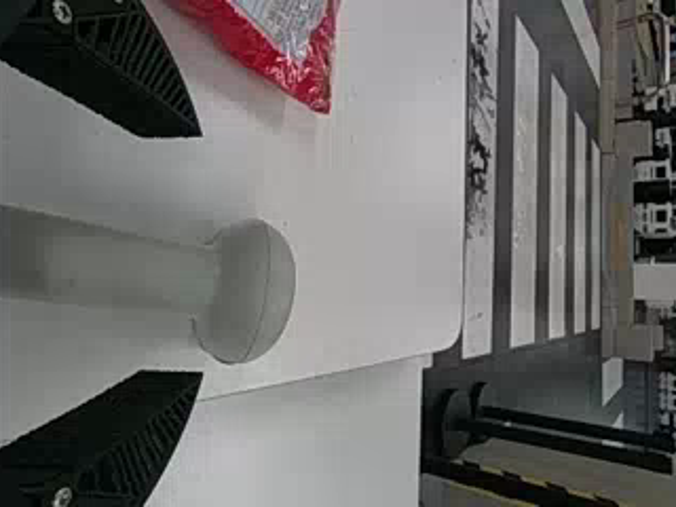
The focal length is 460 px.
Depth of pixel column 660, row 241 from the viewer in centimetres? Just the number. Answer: 820
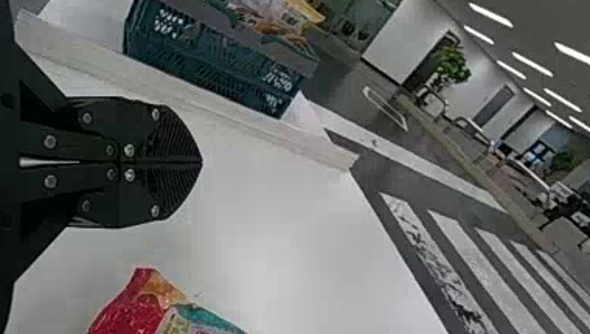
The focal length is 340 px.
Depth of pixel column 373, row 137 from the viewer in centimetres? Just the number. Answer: 422
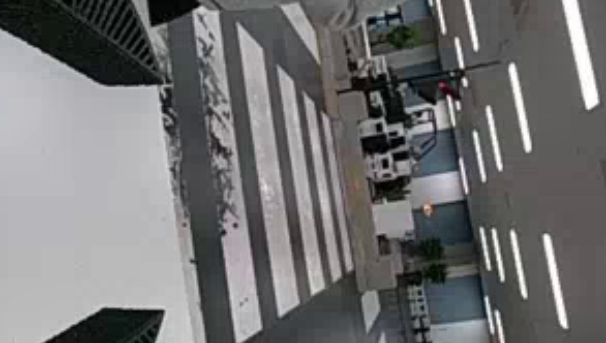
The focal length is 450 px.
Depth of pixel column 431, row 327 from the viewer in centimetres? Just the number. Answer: 1401
